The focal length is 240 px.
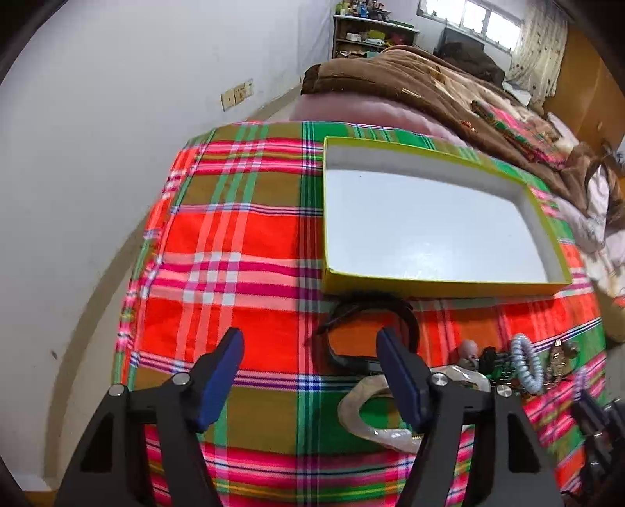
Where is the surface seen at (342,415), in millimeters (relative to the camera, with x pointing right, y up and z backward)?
(17, -75, -104)

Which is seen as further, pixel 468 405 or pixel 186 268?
pixel 186 268

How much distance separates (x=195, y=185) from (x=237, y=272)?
4.60 inches

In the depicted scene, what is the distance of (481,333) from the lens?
0.150 m

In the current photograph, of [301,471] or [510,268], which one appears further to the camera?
[510,268]

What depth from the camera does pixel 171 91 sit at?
0.578 meters

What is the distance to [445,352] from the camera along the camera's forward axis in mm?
144

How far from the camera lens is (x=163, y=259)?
17.0cm

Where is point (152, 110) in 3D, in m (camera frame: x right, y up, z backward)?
(-0.526, 0.534, -0.553)

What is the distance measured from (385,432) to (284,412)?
61mm

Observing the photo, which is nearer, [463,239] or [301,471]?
[301,471]

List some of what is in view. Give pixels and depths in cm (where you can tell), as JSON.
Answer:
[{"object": "black bangle", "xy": [371, 312]}, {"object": "empty yellow-green tray", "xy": [429, 286], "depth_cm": 14.7}, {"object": "clear heart-shaped box", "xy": [356, 408]}]

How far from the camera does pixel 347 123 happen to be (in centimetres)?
27.4

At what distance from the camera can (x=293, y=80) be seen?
1.257 m

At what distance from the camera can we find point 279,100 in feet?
4.050

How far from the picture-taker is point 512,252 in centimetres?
18.7

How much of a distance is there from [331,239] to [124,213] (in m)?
0.816

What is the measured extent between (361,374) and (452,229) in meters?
0.158
